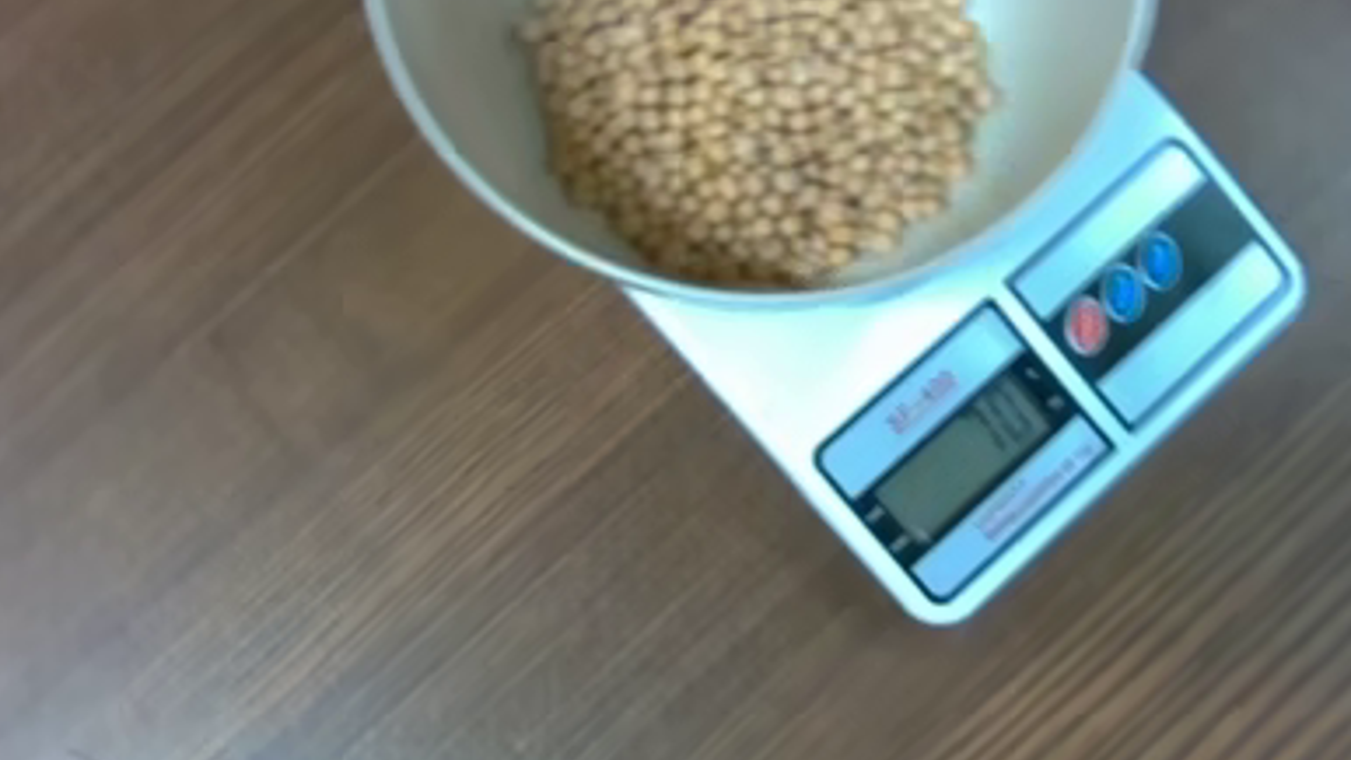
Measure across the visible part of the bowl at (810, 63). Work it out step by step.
True size ≈ 15.4 cm
Opposite edges: (386, 63), (1135, 63)
Apparent size = 1135 - 386 = 749 px
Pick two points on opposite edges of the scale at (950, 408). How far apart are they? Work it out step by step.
True size ≈ 15.1 cm
Opposite edges: (785, 468), (1181, 118)
Apparent size = √((1181 - 785)² + (468 - 118)²) = 529 px
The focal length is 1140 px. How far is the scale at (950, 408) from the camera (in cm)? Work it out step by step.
Distance from the camera = focal length · true size / apparent size = 1140 · 15.1 / 529 = 32.5 cm
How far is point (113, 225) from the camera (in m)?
0.328
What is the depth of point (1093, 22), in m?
0.249
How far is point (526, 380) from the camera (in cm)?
32.6
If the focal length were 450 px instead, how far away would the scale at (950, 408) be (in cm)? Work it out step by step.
Distance from the camera = focal length · true size / apparent size = 450 · 15.1 / 529 = 12.8 cm
